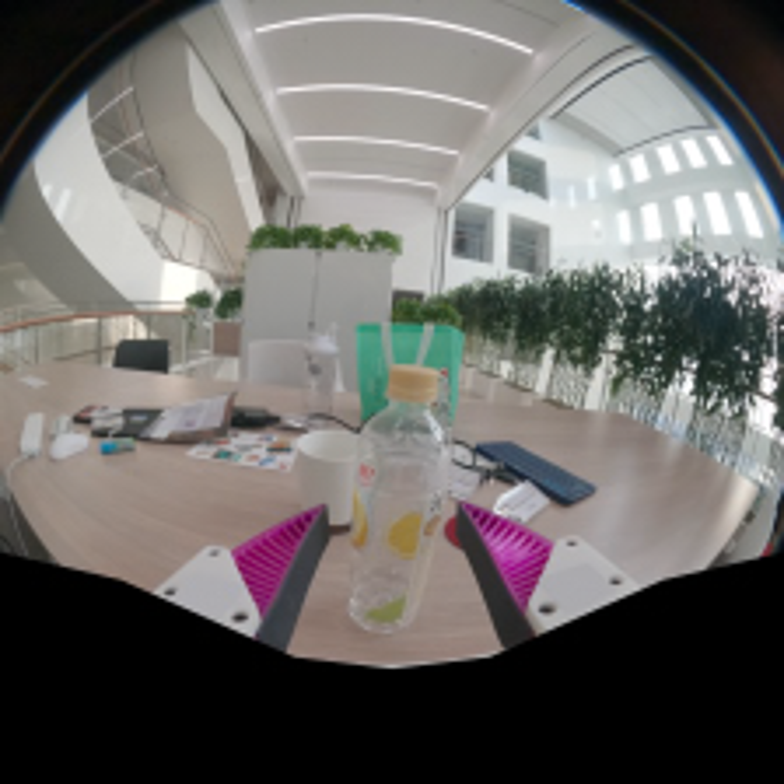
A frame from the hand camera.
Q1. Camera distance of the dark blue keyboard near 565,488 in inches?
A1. 18.0 in.

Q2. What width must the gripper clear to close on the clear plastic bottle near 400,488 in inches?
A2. 2.1 in.

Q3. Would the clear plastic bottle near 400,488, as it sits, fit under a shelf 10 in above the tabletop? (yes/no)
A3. Yes.

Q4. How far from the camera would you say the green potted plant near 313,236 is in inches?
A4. 115.2 in.

